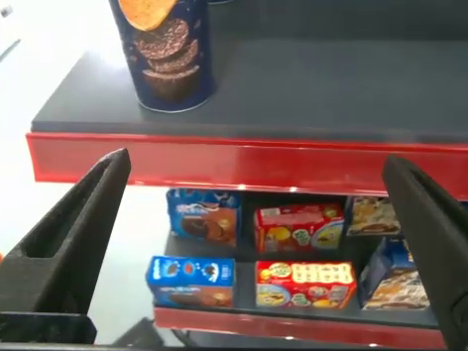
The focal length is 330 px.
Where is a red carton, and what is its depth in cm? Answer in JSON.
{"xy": [303, 285], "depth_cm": 48.5}
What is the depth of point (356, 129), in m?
0.23
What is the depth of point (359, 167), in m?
0.23
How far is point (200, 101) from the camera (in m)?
0.25
